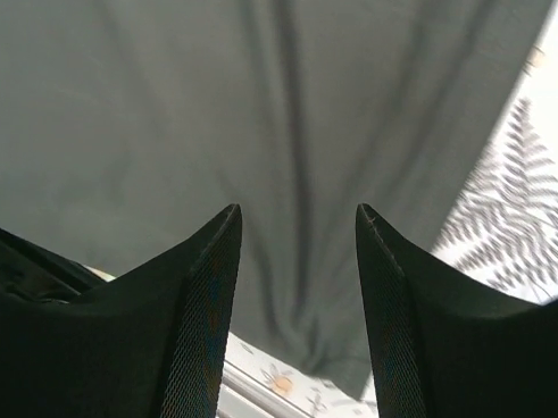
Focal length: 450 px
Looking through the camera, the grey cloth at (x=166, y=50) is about 228 mm away.
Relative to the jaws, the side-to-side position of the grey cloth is 68 mm to the left.
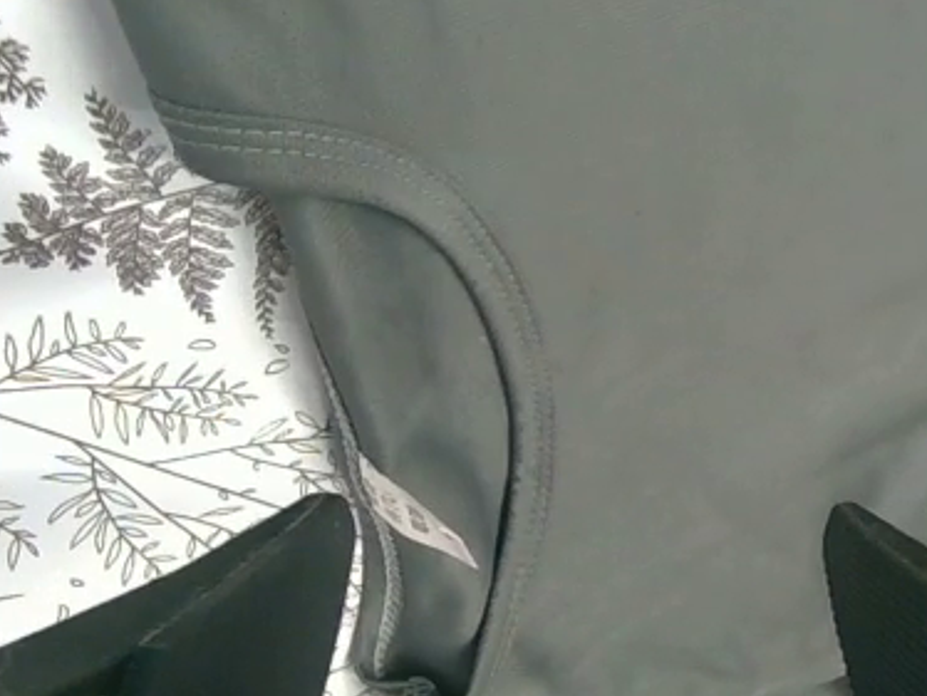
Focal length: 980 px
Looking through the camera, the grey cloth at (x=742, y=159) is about 250 mm away.
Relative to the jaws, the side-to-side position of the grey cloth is 40 mm to the right.
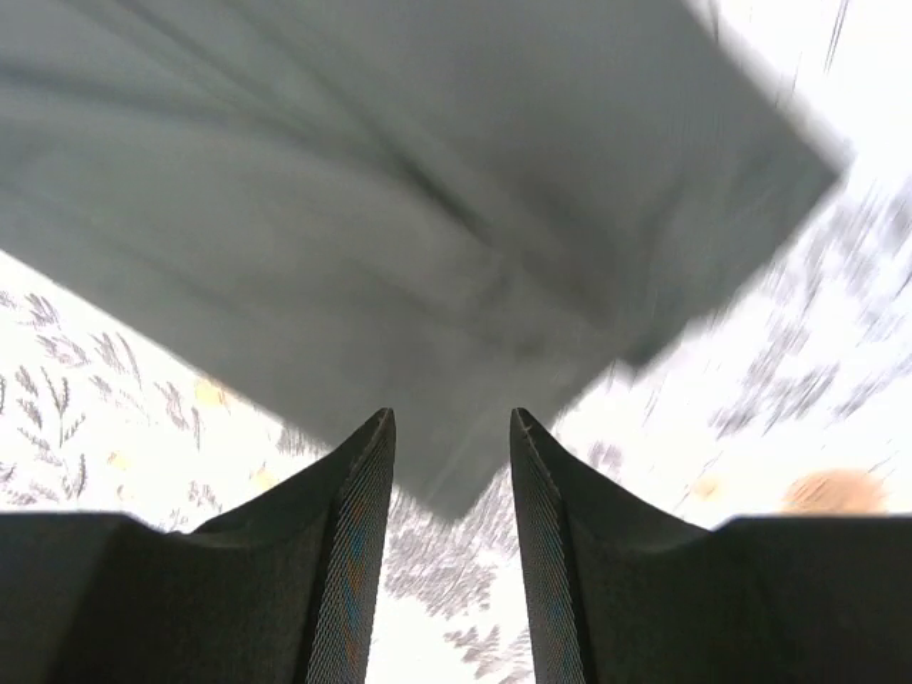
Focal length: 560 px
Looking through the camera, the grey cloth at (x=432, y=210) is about 199 mm away.
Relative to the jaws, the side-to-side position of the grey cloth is 8 mm to the left.
